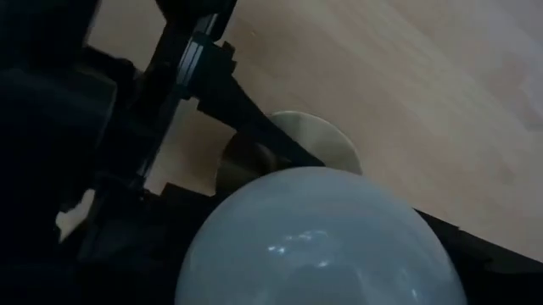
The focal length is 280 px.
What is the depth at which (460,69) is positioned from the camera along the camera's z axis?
17.8cm

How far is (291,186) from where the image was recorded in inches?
2.58

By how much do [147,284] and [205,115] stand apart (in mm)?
142

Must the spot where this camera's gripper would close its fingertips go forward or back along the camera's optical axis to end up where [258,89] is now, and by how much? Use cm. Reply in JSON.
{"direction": "forward", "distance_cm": 7.4}

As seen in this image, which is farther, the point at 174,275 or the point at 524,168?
the point at 524,168

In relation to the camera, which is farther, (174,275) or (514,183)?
(514,183)

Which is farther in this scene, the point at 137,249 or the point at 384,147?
the point at 384,147

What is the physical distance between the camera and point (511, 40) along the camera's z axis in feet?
0.58

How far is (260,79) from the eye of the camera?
0.599 ft

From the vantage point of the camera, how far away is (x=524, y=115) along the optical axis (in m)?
0.18

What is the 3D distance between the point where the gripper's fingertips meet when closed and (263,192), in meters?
0.05

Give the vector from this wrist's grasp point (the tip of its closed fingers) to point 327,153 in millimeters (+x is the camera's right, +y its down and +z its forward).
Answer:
(24, -19, 71)

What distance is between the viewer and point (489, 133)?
0.18 m

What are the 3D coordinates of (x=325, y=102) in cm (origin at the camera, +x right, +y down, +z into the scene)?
(3.4, -3.4, 18.3)

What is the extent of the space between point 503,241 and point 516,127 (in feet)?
0.26

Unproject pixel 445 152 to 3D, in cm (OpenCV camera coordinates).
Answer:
(11.6, -0.1, 18.5)

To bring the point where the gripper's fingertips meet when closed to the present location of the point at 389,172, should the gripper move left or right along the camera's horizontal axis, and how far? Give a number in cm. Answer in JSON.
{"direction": "right", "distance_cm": 6.9}

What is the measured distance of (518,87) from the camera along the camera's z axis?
0.18 metres

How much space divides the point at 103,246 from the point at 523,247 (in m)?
0.26

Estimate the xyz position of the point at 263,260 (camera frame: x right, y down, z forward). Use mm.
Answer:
(-2, 22, 57)

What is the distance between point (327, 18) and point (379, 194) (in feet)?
0.48

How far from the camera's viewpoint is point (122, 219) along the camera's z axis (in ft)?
0.37

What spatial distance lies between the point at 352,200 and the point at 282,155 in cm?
7.4

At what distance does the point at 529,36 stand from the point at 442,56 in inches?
2.15

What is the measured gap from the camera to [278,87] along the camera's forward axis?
0.18 m
